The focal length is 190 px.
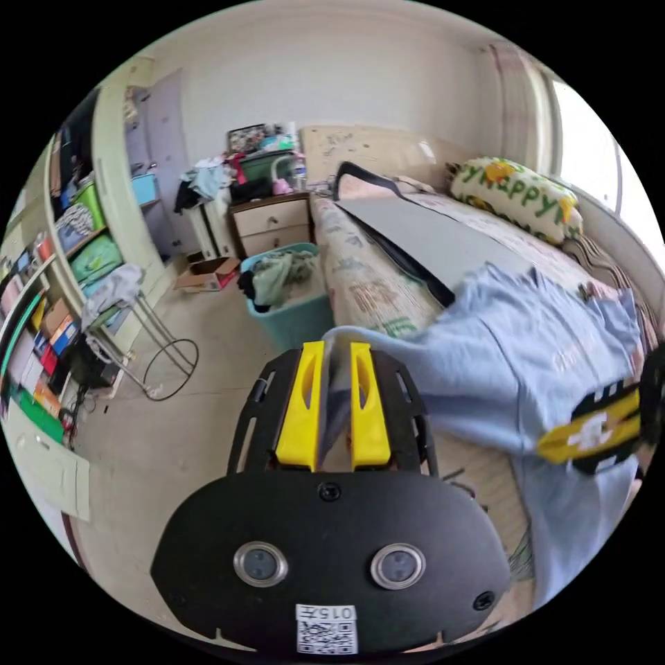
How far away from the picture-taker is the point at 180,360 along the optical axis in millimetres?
788

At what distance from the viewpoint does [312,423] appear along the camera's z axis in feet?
0.236

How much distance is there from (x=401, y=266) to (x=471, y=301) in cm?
16.0

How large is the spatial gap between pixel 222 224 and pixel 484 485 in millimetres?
1572

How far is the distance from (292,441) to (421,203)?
1.248m

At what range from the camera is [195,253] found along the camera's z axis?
152.7cm

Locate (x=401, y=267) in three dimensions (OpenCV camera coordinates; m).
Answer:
(0.125, -0.136, 0.342)

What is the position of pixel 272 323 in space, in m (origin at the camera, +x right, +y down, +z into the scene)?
(-0.199, -0.051, 0.598)

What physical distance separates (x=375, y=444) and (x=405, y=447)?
1.1cm

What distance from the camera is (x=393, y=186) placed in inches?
39.64

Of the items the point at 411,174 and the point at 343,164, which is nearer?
the point at 343,164

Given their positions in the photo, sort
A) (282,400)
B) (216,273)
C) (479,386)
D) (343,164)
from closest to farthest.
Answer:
(282,400) → (479,386) → (343,164) → (216,273)

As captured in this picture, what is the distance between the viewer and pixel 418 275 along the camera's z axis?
31.5 centimetres

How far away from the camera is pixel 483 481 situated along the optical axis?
0.351 feet

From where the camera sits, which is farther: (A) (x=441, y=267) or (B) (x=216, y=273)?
(B) (x=216, y=273)

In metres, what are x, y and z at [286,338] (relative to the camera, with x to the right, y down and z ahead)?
(-0.174, -0.003, 0.679)

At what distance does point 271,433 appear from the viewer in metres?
0.067

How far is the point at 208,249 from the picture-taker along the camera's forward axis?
1.157m

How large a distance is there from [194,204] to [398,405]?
152.5 cm

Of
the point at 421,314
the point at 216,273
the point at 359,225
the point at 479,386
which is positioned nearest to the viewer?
the point at 479,386

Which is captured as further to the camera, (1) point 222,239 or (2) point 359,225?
(1) point 222,239

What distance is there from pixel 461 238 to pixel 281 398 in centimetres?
63.4

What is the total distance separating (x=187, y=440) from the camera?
1.748 feet
